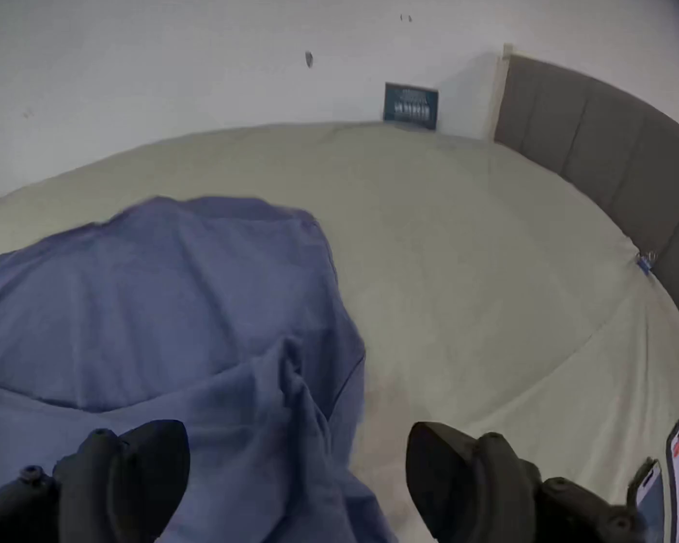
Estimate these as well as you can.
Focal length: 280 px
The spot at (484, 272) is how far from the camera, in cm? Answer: ~25.0 cm.
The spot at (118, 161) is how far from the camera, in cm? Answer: ~54.3 cm.
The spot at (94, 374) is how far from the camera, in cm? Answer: ~16.4 cm.
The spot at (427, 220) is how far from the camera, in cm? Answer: ~30.9 cm.
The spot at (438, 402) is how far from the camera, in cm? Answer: ~15.8 cm.
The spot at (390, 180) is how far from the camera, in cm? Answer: ~38.3 cm.
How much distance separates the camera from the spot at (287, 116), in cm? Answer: ~70.7 cm.
